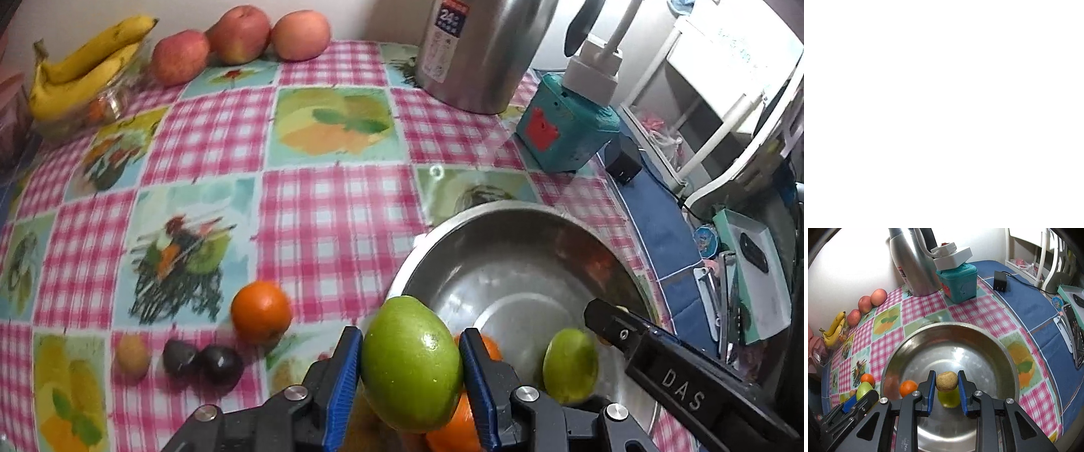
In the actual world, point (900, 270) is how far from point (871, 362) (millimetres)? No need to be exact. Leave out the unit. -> 267
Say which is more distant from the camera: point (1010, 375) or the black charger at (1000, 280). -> black charger at (1000, 280)
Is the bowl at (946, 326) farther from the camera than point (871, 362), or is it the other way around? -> point (871, 362)
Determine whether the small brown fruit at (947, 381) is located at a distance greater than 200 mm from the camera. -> no
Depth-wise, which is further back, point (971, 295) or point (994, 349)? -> point (971, 295)
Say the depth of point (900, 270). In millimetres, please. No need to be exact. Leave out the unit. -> 219
